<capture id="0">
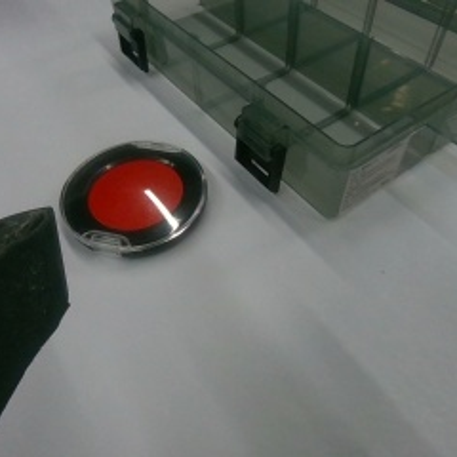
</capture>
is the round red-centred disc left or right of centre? left
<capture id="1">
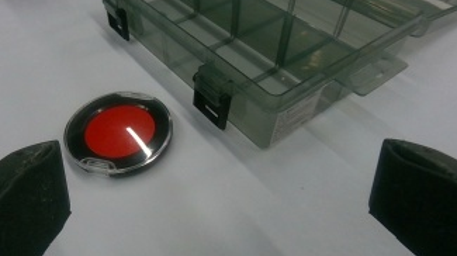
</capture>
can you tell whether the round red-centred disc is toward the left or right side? left
